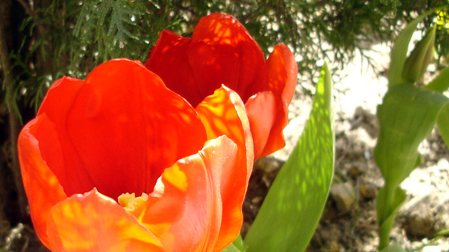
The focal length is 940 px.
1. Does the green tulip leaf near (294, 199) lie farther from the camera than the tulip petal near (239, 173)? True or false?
true
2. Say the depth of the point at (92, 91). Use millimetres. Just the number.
343
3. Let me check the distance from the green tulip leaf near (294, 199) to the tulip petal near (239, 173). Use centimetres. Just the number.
13.6
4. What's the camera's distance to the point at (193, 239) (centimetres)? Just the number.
30.9
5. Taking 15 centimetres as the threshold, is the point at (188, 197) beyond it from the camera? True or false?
true
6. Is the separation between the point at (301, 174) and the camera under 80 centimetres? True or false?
true
